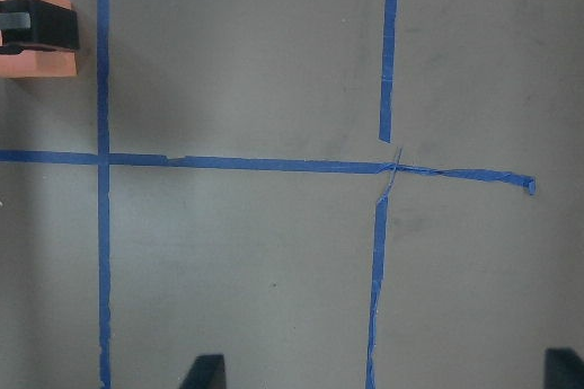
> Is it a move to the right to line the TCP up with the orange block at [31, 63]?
No
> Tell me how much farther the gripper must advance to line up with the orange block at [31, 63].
Roughly 23.3 cm
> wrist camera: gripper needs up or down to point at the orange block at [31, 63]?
Up
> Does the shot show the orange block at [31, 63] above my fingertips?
Yes
